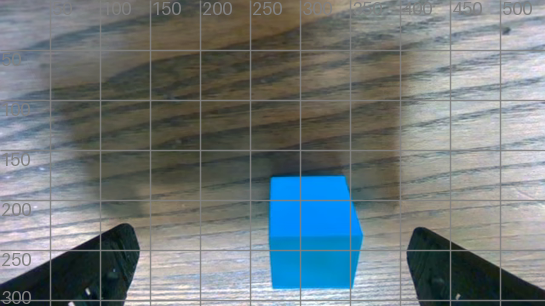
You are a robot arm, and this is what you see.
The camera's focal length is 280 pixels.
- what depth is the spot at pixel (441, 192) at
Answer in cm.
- roughly 9.8 centimeters
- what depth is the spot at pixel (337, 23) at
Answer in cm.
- roughly 7.0 centimeters
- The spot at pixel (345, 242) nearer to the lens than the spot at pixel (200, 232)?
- yes
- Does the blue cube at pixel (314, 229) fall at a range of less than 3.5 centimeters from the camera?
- no
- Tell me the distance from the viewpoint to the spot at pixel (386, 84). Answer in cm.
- roughly 7.8 centimeters
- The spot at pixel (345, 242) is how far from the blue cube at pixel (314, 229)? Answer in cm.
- roughly 0.9 centimeters
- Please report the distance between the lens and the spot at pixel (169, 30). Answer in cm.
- roughly 7.1 centimeters
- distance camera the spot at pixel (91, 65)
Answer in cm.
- roughly 7.6 centimeters
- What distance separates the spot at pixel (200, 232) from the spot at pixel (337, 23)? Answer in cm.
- roughly 8.9 centimeters
